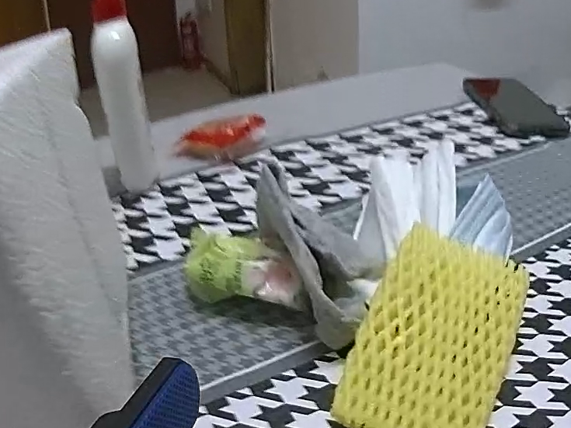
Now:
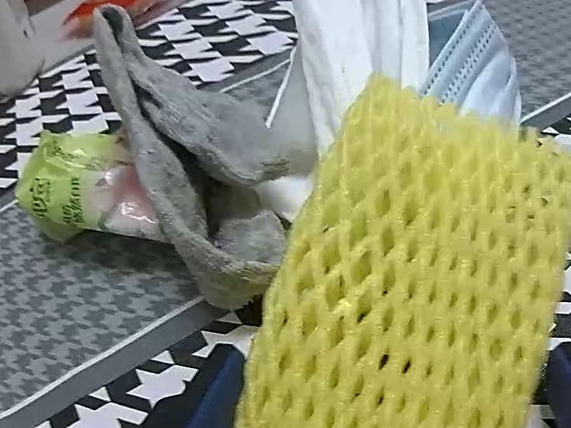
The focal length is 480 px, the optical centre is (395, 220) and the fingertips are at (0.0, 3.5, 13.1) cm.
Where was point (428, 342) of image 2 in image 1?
[441, 360]
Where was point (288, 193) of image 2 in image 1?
[367, 287]
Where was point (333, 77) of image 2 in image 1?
[397, 220]
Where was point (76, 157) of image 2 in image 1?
[227, 250]
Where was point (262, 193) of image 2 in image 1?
[352, 285]
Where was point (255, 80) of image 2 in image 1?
[337, 215]
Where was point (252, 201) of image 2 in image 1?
[348, 289]
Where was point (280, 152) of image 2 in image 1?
[368, 262]
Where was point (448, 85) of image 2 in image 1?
[466, 230]
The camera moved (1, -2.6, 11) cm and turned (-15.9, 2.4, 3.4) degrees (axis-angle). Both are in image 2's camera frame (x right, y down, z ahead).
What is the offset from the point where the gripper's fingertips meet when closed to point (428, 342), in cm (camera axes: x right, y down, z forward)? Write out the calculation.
Match in image 1: (441, 360)
Lens distortion: small
Without the rotation = (441, 360) rotated by (15.9, -2.4, -3.4) degrees = (423, 221)
Parallax in y = 221 - 342 = -121 px
Pixels from centre = 221 - 220 = 1 px
Depth = (focal length × move down - pixels from centre × move ahead) / parallax = (480 × (-2.6) - 1 × 11) / (-121) = (-1248 - 11) / (-121) = -1259 / (-121) = 10.4 cm
Right of the camera = (x - centre x) × depth / focal length = (428 - 395) × 10.4 / 480 = 0.7 cm
Down from the camera = (y - centre y) × depth / focal length = (342 - 220) × 10.4 / 480 = 2.6 cm
From the fingertips = (right, down, depth) - fingertips = (0.7, 2.6, 10.4) - (0.0, 3.5, 13.1) = (0.7, -0.9, -2.7) cm
Between the fingers? maybe
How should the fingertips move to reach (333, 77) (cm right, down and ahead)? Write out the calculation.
Match in image 1: (397, 220)
Lens distortion: too large to triangulate
Estimated depth ≈ 17.1 cm
Right of the camera ≈ -2.3 cm
Down from the camera ≈ -5.3 cm
From the fingertips = (right, down, depth) - fingertips = (-2.3, -5.3, 17.1) - (0.0, 3.5, 13.1) = (-2.3, -8.8, 4.0) cm
Between the fingers? no
